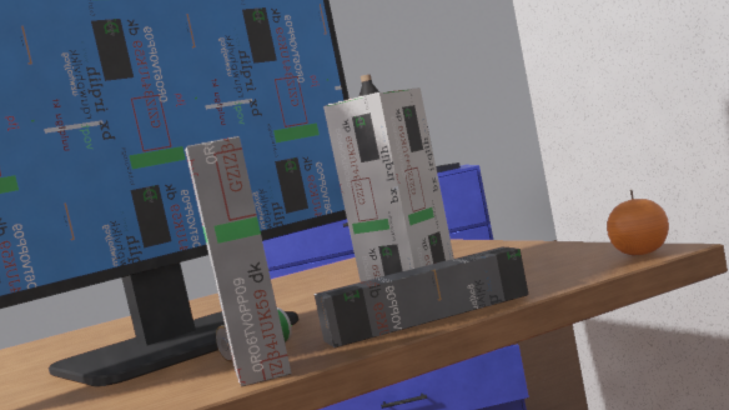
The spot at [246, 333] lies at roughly 70 cm from the camera.
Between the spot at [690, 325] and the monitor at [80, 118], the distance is 90 cm.
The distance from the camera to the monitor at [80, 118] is 90 cm.
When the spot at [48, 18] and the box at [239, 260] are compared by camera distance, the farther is the spot at [48, 18].
